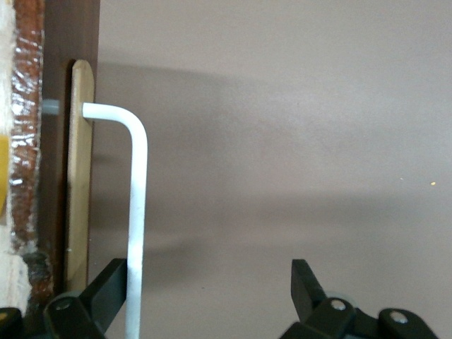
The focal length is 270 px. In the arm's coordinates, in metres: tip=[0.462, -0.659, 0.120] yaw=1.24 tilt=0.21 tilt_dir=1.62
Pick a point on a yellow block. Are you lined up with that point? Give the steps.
Yellow block: at (3, 139)
Going straight down, the gripper lands at: (195, 229)
Offset right in the picture ≈ -0.086 m
Offset up in the picture ≈ 0.078 m
Picture right, in the arm's axes = (cos(yaw), sin(yaw)) = (cos(1.24), sin(1.24)) = (0.325, 0.946)
Picture up, in the arm's axes = (-sin(yaw), cos(yaw)) = (-0.946, 0.325)
Move = offset right × picture right + offset up × picture up = -0.086 × (0.325, 0.946) + 0.078 × (-0.946, 0.325) = (-0.102, -0.056) m
Goal = tip + move = (0.462, -0.659) + (-0.102, -0.056) = (0.360, -0.715) m
Length of the move = √((-0.102)² + (-0.056)²) = 0.116 m
Lined up (within 0.02 m)? 0.116 ≥ 0.02, so no
